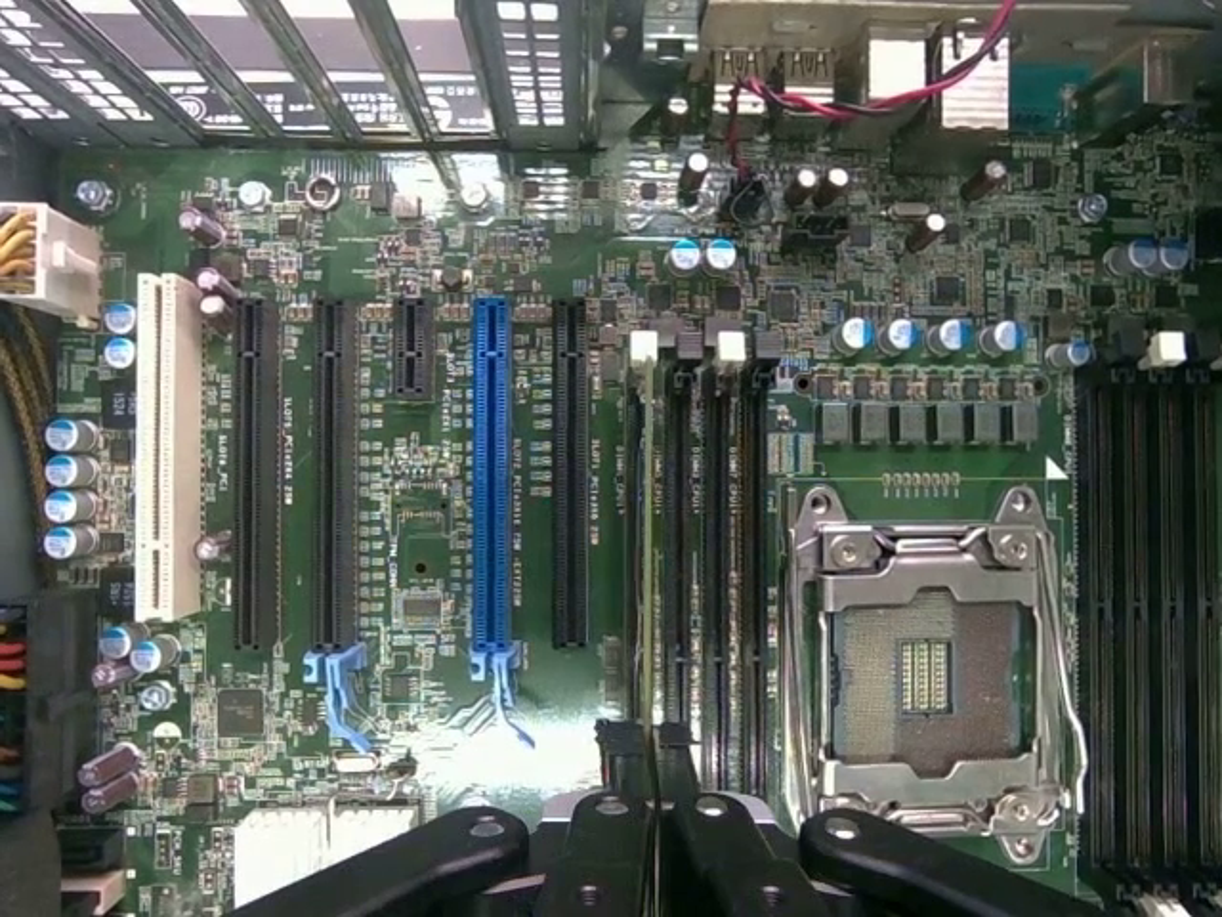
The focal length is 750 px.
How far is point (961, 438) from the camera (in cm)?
20.2
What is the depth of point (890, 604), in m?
0.199
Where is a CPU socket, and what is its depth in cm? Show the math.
Location: (927, 696)
Endpoints: (781, 673), (1069, 676)
Apparent size = √((1069 − 781)² + (676 − 673)²) = 288 px
True size ≈ 7.9 cm
Depth = focal length × true size ÷ apparent size = 750 × 7.9 ÷ 288 = 20.6 cm
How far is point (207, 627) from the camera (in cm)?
19.6
